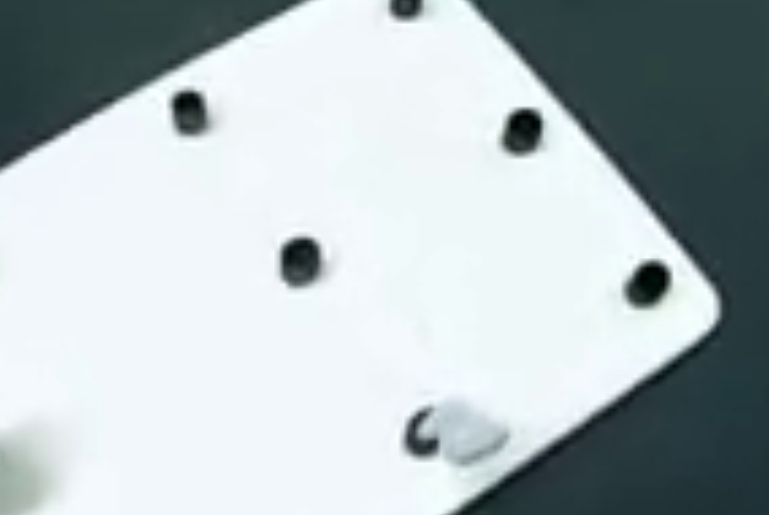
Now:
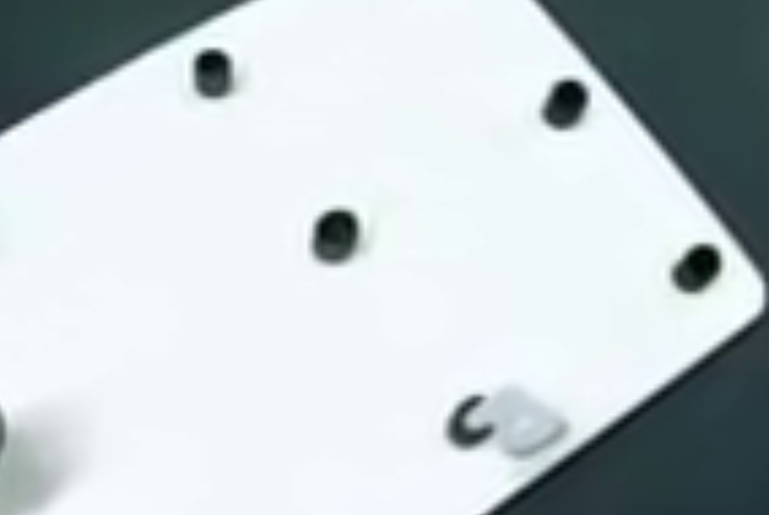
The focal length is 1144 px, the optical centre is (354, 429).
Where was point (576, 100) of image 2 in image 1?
[533, 127]
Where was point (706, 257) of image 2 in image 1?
[656, 273]
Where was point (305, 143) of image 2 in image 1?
[274, 176]
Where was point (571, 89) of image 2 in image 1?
[528, 117]
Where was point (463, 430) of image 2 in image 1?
[416, 441]
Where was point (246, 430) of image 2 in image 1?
[216, 444]
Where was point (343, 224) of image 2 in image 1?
[307, 251]
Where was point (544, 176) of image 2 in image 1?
[500, 198]
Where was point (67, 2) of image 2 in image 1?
[61, 48]
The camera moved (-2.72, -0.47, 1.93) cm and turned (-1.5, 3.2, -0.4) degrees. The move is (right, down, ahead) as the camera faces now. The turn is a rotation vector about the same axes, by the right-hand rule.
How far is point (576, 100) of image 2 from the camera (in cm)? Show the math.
Same point in image 1: (533, 127)
Lens distortion: too large to triangulate
Estimated depth: about 31.8 cm
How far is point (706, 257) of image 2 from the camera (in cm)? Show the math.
Same point in image 1: (656, 273)
Lens distortion: too large to triangulate
Estimated depth: about 30.7 cm
